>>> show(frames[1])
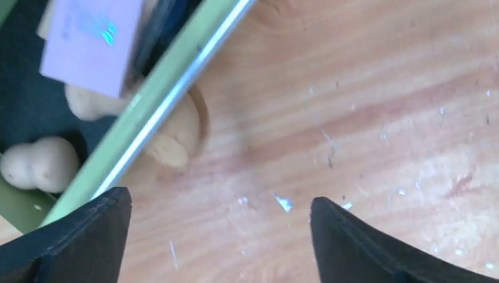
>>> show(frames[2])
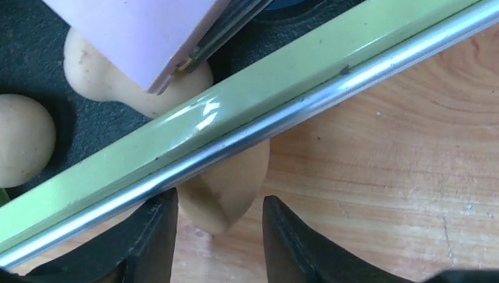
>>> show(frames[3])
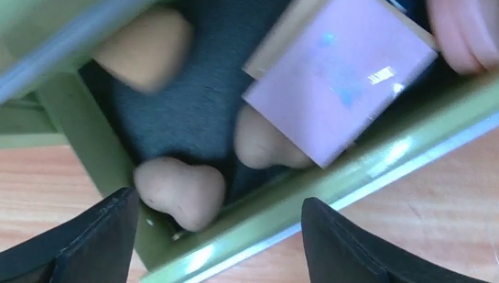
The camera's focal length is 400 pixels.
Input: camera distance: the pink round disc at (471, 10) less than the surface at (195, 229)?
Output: Yes.
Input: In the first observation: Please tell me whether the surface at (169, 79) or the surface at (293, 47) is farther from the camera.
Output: The surface at (293, 47).
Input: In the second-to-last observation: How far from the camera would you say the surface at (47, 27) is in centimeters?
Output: 17.2 centimeters.
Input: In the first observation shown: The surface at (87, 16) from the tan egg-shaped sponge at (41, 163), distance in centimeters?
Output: 10.0 centimeters.
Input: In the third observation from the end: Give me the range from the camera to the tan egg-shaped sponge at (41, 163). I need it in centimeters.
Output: 24.8 centimeters.
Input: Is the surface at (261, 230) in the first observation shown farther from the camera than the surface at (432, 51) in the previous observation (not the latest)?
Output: Yes.
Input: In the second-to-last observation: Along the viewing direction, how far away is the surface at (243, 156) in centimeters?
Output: 14.1 centimeters.
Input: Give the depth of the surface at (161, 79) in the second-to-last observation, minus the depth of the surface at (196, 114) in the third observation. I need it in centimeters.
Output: -12.9 centimeters.
